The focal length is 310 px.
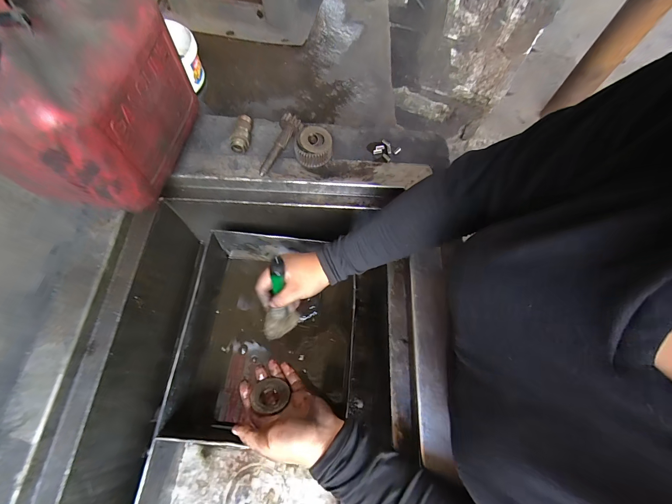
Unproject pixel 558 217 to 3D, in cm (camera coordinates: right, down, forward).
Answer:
(15.7, -2.4, 21.7)

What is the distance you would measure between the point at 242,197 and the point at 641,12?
1.538m

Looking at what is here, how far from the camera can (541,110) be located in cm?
167.9

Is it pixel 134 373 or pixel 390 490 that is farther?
pixel 134 373

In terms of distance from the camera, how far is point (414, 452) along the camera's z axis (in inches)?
15.01

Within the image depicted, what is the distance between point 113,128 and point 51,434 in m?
0.369

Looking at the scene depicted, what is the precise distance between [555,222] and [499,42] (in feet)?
4.024

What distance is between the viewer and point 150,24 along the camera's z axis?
0.377 m

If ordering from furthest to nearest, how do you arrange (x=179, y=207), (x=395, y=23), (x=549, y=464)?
(x=395, y=23) → (x=179, y=207) → (x=549, y=464)

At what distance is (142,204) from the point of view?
17.08 inches

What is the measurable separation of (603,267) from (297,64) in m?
0.839

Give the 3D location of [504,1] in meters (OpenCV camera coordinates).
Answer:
(0.548, -0.814, 1.001)

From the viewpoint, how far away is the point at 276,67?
794mm

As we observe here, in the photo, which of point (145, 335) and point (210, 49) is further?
point (210, 49)

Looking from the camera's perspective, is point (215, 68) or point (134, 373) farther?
point (215, 68)

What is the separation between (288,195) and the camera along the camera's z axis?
0.525 m

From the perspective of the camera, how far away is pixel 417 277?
0.439 meters

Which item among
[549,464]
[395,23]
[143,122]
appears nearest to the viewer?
[549,464]

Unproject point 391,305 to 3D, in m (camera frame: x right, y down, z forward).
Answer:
(0.082, 0.078, 0.452)

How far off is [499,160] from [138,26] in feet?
1.428

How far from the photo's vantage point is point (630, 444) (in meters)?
0.157

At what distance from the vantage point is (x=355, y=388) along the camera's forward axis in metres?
0.560

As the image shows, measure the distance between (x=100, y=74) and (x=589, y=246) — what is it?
0.472 m
